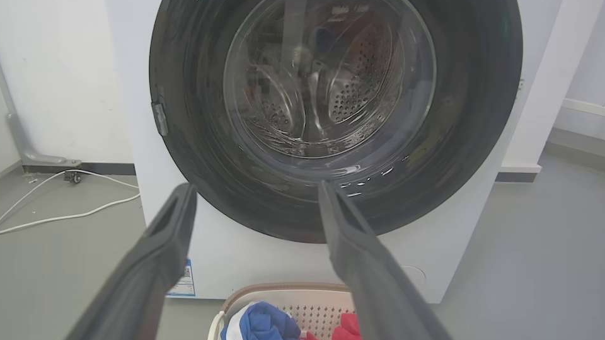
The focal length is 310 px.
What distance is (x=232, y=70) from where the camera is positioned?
44.1 centimetres

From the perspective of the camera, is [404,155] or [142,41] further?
[404,155]

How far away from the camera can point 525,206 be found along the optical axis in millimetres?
1123

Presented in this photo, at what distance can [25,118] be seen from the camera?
98.9cm

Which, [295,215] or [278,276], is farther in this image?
[278,276]

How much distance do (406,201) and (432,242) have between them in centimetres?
15.8

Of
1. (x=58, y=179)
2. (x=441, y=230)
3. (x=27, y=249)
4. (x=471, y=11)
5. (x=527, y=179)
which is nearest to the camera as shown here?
(x=471, y=11)

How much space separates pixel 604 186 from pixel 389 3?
1.413 m

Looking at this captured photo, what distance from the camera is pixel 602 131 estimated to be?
5.206 feet

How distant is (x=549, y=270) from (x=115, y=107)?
54.75 inches

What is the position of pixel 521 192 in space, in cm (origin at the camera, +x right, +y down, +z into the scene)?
(81.1, 8.6, 120.6)

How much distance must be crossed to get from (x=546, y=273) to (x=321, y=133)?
75.7 centimetres

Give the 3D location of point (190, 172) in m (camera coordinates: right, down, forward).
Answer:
(-0.174, 0.004, 0.461)

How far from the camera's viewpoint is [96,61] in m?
0.929

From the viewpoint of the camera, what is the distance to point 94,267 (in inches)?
28.75

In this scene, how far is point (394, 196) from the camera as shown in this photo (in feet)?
1.641

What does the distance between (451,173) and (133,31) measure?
0.497m

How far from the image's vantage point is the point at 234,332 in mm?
441

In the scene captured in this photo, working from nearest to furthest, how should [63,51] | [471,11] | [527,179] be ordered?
[471,11] → [63,51] → [527,179]

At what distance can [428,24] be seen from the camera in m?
0.409

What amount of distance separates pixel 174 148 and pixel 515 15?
0.472m

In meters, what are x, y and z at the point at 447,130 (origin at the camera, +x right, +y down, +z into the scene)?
(0.208, -0.058, 0.464)

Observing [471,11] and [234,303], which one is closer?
[471,11]
